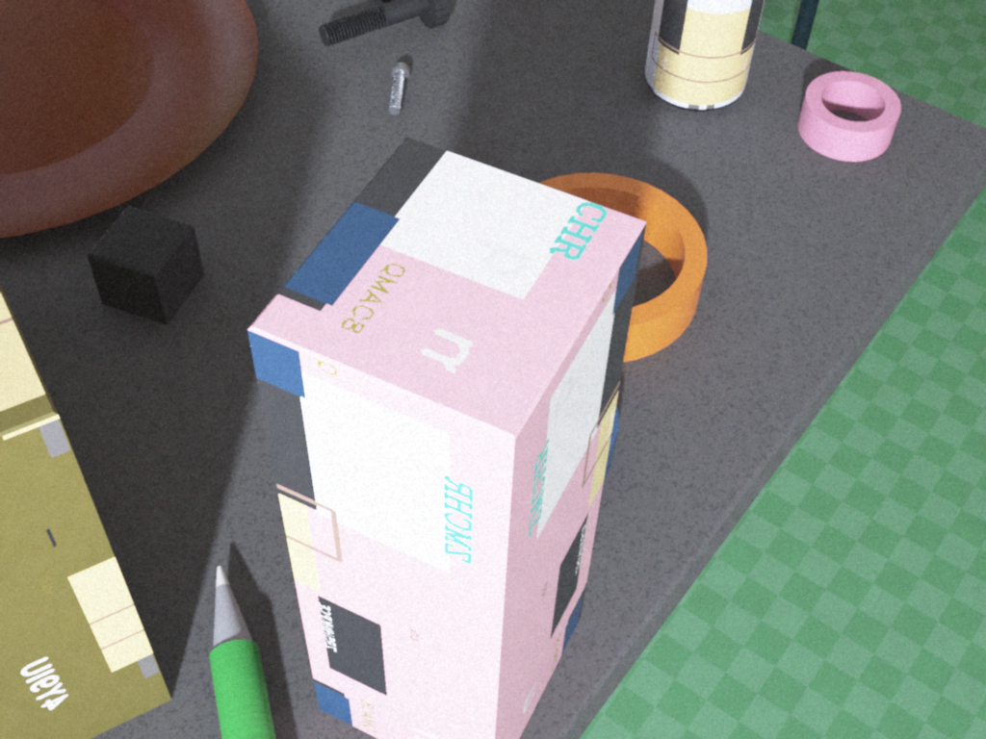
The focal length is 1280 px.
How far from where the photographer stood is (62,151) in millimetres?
623

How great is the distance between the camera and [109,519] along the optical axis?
19.57 inches

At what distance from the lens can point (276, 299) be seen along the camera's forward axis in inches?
11.61

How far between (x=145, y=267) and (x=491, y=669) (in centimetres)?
26.3

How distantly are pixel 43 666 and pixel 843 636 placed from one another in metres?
1.26

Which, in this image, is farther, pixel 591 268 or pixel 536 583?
pixel 536 583

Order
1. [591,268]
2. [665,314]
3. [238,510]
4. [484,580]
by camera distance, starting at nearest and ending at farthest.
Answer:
[591,268] → [484,580] → [238,510] → [665,314]

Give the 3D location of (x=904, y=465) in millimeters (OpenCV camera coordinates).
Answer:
(536, 125, 1660)

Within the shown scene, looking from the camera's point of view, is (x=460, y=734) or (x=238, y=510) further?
(x=238, y=510)

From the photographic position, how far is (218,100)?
0.64 m

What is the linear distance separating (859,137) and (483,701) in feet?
1.23

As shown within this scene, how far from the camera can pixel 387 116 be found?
2.139 feet

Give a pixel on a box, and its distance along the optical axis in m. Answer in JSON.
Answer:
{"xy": [446, 438], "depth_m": 0.284}

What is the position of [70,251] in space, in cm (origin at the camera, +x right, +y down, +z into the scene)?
(-19.4, -5.4, 58.7)

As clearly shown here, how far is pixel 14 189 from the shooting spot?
598 millimetres

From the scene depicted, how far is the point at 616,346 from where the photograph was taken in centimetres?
34.0

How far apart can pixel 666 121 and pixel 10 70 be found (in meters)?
0.34

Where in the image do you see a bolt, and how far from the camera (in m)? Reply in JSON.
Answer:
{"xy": [384, 18], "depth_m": 0.678}

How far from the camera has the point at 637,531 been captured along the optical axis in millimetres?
500
